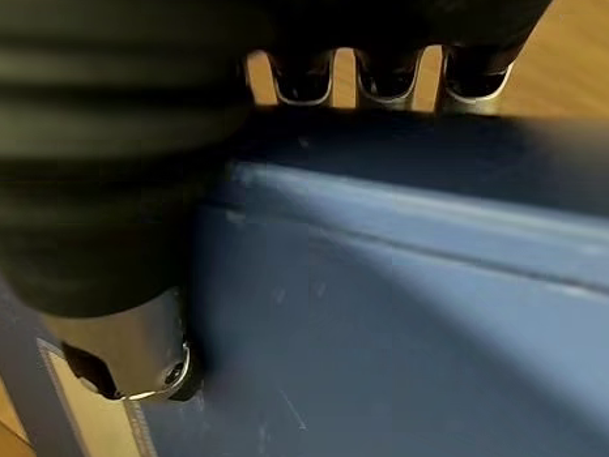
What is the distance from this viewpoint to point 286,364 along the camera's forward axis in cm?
7.7

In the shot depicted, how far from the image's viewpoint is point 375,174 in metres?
0.062

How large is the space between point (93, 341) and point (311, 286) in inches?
1.61

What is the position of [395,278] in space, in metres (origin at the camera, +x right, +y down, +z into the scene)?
(0.013, 0.007, 0.061)

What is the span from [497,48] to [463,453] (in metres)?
0.081

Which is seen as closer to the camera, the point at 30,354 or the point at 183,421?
the point at 183,421

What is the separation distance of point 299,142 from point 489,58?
0.054 meters

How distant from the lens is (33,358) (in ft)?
0.441

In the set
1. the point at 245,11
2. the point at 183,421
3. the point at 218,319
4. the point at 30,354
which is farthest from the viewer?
the point at 30,354

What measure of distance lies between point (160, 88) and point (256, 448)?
0.082 meters

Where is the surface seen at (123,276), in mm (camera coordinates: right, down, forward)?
(-30, 8, 66)

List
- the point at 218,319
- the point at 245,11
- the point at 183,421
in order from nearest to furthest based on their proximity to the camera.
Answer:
the point at 245,11 → the point at 218,319 → the point at 183,421

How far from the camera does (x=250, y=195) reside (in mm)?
66

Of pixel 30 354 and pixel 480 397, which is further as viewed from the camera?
pixel 30 354

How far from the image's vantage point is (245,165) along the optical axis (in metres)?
0.066

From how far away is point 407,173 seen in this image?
0.205 ft

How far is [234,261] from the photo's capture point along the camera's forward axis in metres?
0.073

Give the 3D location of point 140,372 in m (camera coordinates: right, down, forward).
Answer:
(-0.033, 0.029, 0.079)

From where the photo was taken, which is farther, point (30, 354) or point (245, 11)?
point (30, 354)

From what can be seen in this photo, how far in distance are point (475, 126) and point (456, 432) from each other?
56 millimetres

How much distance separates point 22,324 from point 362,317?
0.393ft

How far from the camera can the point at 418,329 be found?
0.204 feet

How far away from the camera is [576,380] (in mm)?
55
